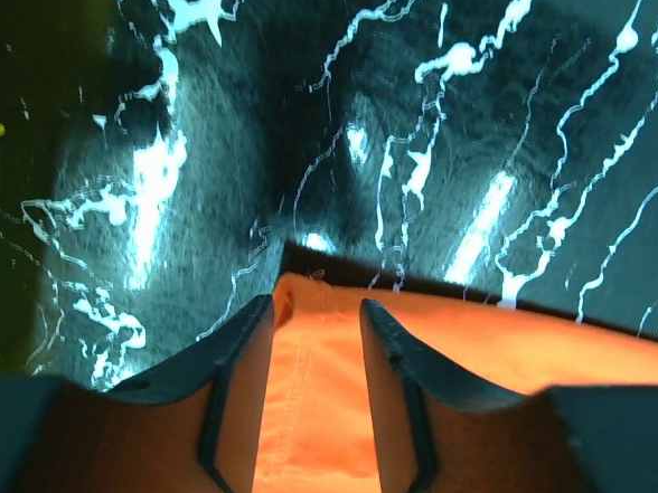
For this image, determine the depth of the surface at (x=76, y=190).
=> 5.8 inches.
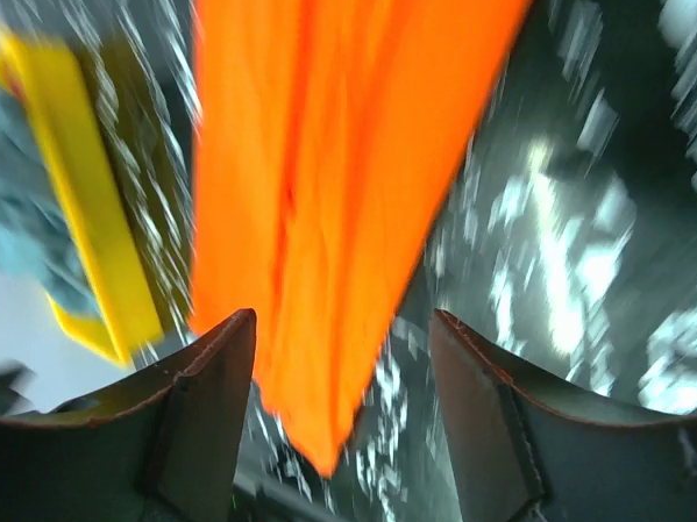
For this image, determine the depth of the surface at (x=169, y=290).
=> 20.4 inches.
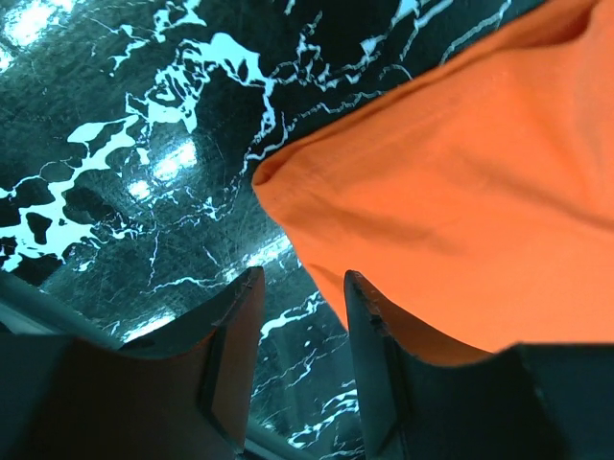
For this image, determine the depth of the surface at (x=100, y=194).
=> 6.6 inches.
